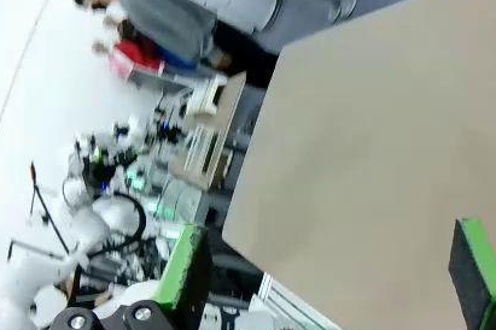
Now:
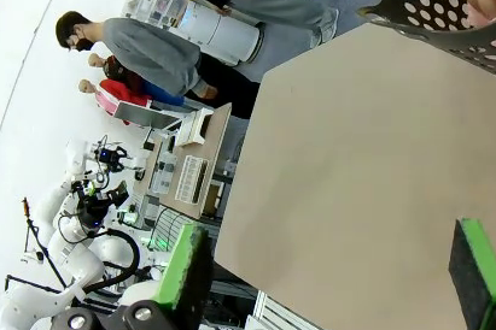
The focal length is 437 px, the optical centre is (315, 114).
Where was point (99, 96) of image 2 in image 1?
[112, 59]
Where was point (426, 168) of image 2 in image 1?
[452, 169]
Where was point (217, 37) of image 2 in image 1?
[234, 4]
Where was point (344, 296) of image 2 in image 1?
[356, 294]
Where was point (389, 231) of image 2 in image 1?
[407, 232]
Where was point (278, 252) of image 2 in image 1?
[288, 238]
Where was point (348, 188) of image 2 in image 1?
[366, 180]
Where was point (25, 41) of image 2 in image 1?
[40, 0]
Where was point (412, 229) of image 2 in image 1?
[432, 233]
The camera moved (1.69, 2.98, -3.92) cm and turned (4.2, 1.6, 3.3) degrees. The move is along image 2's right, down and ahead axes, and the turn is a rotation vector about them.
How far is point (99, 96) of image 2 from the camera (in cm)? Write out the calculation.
In image 1: (112, 59)
Lens distortion: too large to triangulate
Depth ≈ 360.6 cm
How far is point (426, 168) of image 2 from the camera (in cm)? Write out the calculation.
In image 1: (452, 169)
Lens distortion: too large to triangulate
Depth ≈ 60.5 cm
